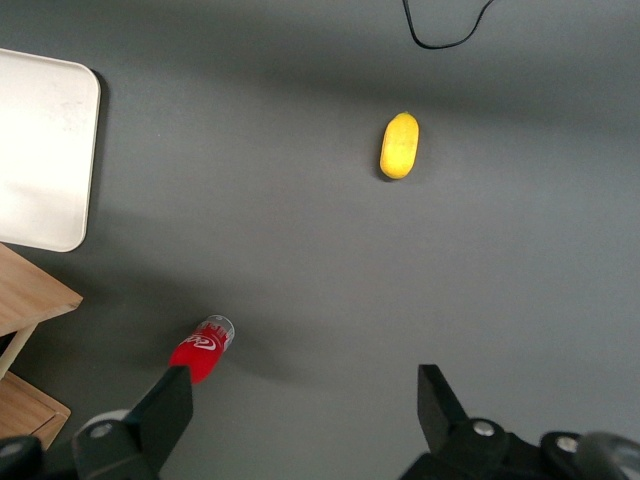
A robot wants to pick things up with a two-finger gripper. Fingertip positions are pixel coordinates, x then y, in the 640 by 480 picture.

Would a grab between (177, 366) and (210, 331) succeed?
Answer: Yes

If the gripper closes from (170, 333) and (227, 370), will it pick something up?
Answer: Yes

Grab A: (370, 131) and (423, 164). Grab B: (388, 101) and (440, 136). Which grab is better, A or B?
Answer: A

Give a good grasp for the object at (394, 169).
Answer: [[373, 144], [419, 149]]

